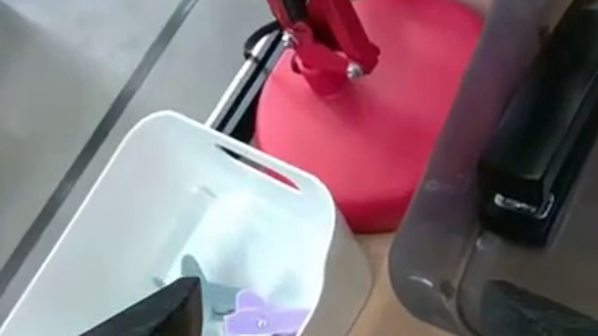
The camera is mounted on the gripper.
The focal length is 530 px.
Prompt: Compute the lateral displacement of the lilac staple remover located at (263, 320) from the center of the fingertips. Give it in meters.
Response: 0.027 meters left

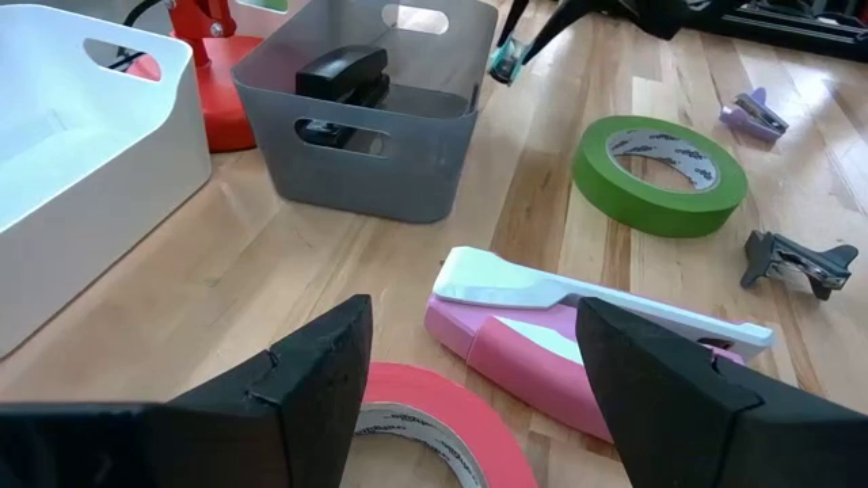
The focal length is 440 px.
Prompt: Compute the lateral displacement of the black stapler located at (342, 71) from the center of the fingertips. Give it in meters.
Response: 0.078 meters left

